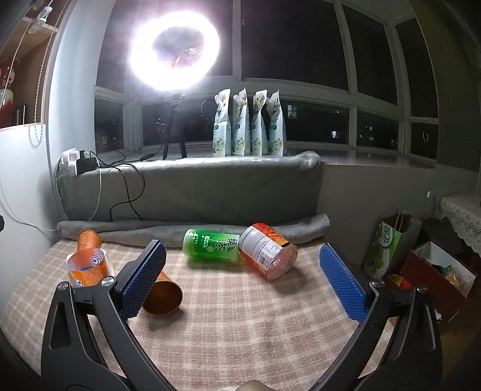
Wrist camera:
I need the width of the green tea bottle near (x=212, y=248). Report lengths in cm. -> About 6.4 centimetres.
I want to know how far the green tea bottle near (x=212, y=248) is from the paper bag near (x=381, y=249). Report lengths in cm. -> Somewhere around 58.3 centimetres.
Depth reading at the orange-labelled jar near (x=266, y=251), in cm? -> Close to 31.0 centimetres.
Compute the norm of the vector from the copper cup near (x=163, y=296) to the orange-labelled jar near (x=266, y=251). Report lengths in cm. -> approx 19.9 centimetres
